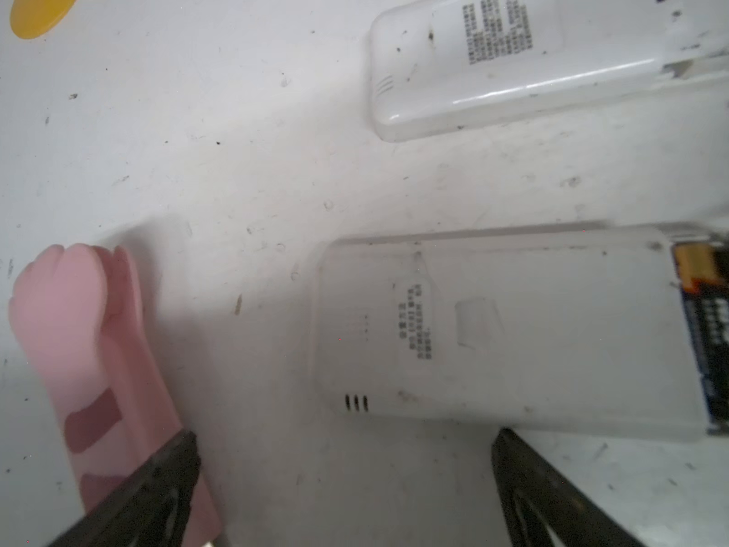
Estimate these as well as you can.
Please report the distance between the lens and the surface at (468, 83). Answer in a sentence.
The surface at (468, 83) is at a depth of 11 cm.
Tell me which of the surface at (187, 209) and the surface at (408, 352) sits nearer to the lens. Answer in a sentence.
Of the surface at (187, 209) and the surface at (408, 352), the shallower in depth is the surface at (408, 352).
For this image, determine the depth of the surface at (329, 32). Answer in a sentence.
The camera sees the surface at (329, 32) at a depth of 15 cm.
is the surface at (368, 191) nearer to camera compared to the surface at (264, 72)
Yes.
The surface at (653, 157) is less than 8 cm from camera, true?
No.
